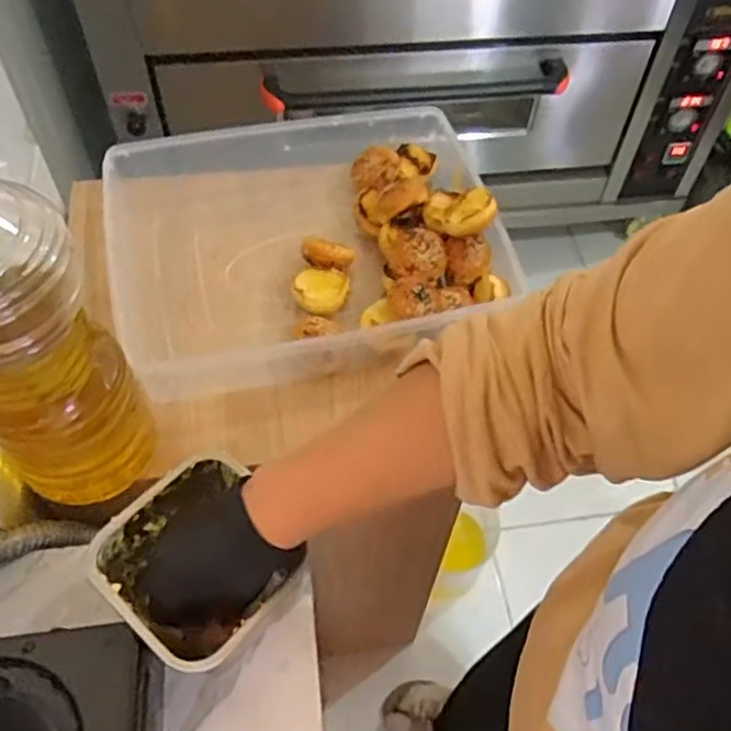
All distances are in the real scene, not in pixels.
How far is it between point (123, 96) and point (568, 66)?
76.8 centimetres

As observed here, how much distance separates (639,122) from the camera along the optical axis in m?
1.341

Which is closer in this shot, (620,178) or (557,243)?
(620,178)

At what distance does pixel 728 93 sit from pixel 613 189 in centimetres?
27.1

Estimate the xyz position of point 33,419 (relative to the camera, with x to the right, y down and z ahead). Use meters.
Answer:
(-0.218, 0.036, 0.474)

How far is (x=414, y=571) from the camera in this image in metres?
1.154

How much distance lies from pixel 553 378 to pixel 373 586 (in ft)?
2.815

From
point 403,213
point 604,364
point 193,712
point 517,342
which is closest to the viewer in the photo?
point 604,364

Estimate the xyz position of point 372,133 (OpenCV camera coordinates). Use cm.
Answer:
(0.8, -25.6, 78.4)

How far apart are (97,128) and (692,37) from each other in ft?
3.403

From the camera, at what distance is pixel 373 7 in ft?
3.942

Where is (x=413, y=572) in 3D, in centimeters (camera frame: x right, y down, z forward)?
(7.9, 33.8, 115.5)

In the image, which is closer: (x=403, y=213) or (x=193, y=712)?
(x=193, y=712)

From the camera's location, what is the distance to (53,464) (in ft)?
1.690

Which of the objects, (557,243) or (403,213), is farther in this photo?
(557,243)

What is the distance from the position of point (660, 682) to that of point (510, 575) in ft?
3.280

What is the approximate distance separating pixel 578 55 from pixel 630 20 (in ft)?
0.314

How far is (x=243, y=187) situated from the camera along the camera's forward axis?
0.781 metres

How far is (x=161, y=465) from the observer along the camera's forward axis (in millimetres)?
589

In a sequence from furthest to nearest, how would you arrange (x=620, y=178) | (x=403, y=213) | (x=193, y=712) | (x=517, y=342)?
(x=620, y=178) > (x=403, y=213) > (x=193, y=712) > (x=517, y=342)

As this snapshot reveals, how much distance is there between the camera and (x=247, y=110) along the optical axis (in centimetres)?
122.6

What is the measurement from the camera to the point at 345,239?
0.749m

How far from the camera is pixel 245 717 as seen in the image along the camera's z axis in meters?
0.501
